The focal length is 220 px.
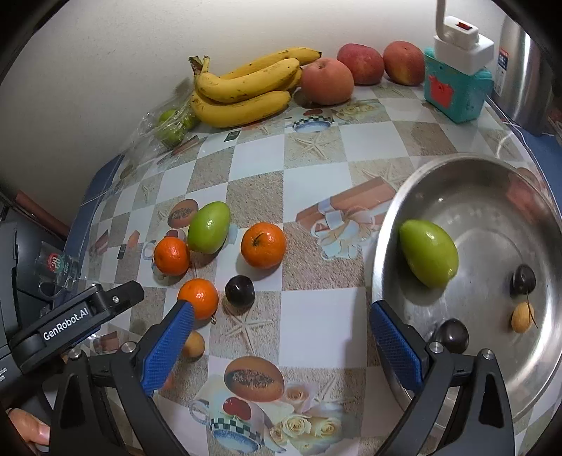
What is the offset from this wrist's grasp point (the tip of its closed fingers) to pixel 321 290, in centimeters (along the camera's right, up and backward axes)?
(3.1, -0.2, -3.3)

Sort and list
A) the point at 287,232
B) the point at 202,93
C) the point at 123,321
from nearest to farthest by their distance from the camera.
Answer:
the point at 287,232 → the point at 123,321 → the point at 202,93

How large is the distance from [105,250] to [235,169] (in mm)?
285

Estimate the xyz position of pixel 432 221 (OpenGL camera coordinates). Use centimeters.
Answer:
(12.8, 1.6, -14.7)

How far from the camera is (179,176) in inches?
11.11

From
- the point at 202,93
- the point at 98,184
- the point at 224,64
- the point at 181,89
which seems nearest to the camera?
the point at 202,93

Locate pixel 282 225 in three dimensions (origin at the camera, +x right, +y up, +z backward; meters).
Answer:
(0.002, 0.014, -0.195)

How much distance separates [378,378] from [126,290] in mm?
198

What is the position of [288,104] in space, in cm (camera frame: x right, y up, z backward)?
(1.3, 20.7, -27.8)

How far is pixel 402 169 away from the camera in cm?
17.7

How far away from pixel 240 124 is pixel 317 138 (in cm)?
12.8

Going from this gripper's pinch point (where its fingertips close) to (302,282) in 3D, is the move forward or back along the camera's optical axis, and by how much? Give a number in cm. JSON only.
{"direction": "forward", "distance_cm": 4.0}

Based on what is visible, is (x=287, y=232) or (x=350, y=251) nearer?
(x=350, y=251)

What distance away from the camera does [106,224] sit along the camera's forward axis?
1.047 feet

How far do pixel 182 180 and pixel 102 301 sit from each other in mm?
227

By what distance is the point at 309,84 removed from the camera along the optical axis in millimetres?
220

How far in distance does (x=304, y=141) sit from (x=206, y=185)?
0.130m

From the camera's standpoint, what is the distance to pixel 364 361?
13.0 centimetres

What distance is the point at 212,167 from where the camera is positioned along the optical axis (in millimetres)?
261

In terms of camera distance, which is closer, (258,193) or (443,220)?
(443,220)

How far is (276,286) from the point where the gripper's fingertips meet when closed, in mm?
47

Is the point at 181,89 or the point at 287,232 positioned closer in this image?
the point at 287,232

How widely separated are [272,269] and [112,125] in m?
0.607

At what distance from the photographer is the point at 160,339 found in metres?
0.072

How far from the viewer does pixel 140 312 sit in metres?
0.213

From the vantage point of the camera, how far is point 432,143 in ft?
0.578

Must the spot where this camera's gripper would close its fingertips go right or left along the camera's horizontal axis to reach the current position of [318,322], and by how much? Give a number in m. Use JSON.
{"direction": "right", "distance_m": 0.028}
